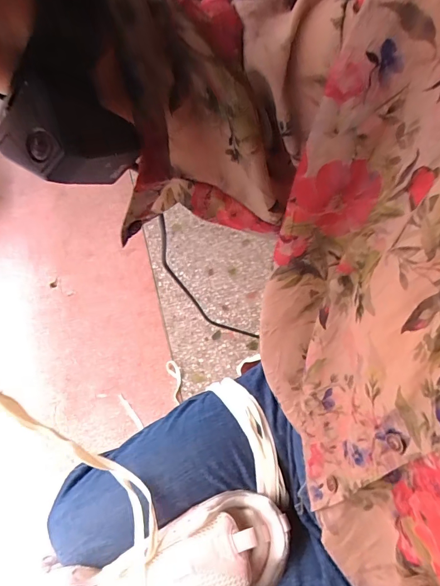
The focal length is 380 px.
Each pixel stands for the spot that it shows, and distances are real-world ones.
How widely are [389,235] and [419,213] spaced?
0.03 m

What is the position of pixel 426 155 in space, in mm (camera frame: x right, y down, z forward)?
(105, -70, 199)

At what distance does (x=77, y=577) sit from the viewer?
1.134 feet

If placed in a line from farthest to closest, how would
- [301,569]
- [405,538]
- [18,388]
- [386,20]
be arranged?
1. [18,388]
2. [301,569]
3. [405,538]
4. [386,20]

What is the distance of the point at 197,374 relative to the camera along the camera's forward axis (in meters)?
0.94

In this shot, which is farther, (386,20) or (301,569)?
(301,569)

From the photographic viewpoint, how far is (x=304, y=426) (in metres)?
0.30

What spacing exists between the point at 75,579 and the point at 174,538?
10.2cm

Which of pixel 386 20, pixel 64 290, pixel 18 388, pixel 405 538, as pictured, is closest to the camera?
pixel 386 20

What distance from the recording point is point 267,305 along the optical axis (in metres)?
0.30

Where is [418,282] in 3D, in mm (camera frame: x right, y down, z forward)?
(100, -5, 194)

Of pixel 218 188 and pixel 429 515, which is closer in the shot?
pixel 429 515

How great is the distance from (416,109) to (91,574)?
0.46 meters

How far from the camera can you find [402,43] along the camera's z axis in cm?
19.2

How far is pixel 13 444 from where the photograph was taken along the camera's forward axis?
827 millimetres

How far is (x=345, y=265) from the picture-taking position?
0.25 metres

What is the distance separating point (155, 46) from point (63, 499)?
41.8 centimetres

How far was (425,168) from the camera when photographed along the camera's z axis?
0.660ft

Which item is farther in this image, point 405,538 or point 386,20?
point 405,538

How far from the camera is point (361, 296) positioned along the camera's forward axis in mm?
230

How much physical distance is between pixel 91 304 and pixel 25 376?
0.25 m

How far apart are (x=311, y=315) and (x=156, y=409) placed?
67.8 cm

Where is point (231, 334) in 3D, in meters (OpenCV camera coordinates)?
(0.030, 0.113, 1.011)
